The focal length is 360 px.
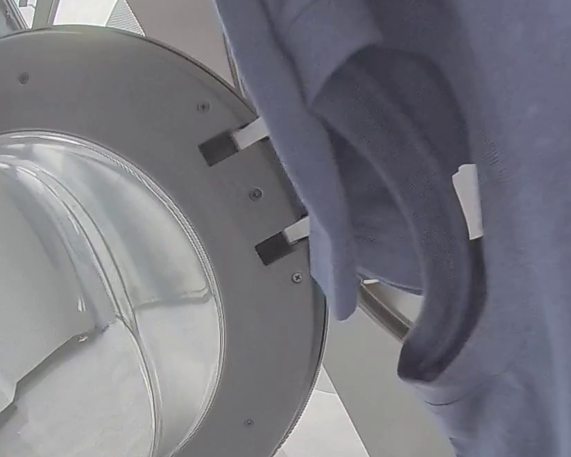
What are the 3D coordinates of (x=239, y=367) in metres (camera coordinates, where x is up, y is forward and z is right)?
(-0.103, 0.259, -0.035)

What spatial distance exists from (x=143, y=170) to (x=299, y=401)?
0.210m

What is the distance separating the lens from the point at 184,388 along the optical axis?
0.253 meters

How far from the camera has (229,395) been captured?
0.851 feet

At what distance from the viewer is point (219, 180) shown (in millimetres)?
248

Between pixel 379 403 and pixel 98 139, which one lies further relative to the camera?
pixel 379 403

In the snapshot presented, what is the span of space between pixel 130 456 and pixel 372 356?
0.790 ft

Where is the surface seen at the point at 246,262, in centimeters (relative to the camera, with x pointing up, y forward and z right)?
(-2.3, 25.3, -2.7)

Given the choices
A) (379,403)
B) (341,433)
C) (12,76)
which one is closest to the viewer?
(12,76)

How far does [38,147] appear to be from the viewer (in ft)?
0.750

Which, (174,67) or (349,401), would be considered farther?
(349,401)

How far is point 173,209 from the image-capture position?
0.807ft

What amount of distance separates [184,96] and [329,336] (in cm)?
25.2

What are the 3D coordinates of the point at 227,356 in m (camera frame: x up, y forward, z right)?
(-0.094, 0.257, -0.044)

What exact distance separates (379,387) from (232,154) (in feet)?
0.850

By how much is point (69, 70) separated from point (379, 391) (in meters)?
0.383

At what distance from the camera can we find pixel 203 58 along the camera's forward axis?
0.303 meters

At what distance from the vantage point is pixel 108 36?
23.6 centimetres

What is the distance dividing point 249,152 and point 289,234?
6.2 centimetres

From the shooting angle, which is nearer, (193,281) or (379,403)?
(193,281)

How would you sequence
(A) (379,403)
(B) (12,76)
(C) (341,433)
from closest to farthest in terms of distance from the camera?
(B) (12,76)
(A) (379,403)
(C) (341,433)

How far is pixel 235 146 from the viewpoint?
249 mm

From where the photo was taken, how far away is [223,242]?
25.1 cm
